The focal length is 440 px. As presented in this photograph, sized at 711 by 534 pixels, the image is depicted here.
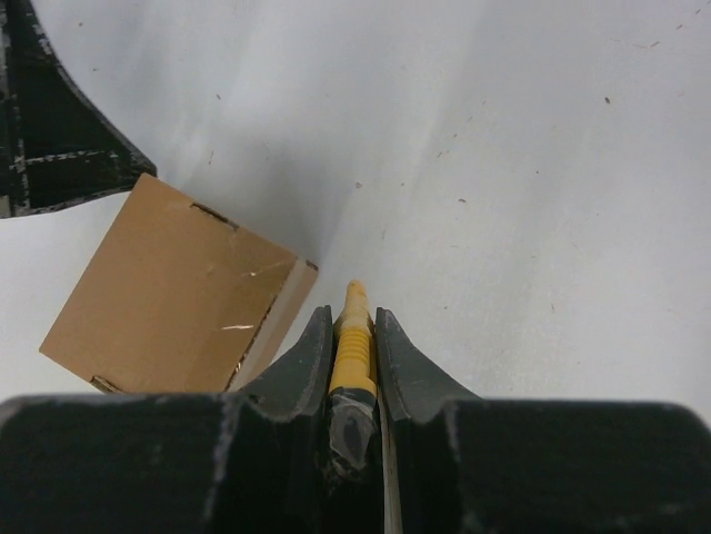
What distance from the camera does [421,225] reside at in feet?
0.916

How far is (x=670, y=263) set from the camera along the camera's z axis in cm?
26.1

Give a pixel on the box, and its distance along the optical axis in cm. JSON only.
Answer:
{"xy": [167, 295], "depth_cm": 22.7}

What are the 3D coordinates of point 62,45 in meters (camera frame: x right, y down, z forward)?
(-0.224, -0.169, 0.322)

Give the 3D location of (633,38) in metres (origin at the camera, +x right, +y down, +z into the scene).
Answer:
(0.179, -0.151, 0.281)

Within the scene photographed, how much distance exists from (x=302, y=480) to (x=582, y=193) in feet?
0.883

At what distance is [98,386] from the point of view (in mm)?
226

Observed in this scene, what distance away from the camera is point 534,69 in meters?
0.285

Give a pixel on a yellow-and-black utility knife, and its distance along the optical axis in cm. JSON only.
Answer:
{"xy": [353, 334], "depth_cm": 11.5}

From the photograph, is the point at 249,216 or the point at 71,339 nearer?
the point at 71,339

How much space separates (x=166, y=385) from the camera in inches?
8.71

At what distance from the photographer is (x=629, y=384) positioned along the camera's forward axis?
10.02 inches

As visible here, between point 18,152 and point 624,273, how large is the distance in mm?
322

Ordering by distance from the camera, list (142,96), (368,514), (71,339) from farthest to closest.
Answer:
(142,96) → (71,339) → (368,514)

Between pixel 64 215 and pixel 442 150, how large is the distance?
0.875ft

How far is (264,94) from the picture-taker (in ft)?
0.989

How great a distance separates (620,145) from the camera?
27.3 centimetres

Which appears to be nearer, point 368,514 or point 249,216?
point 368,514

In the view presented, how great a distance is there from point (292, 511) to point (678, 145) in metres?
0.314
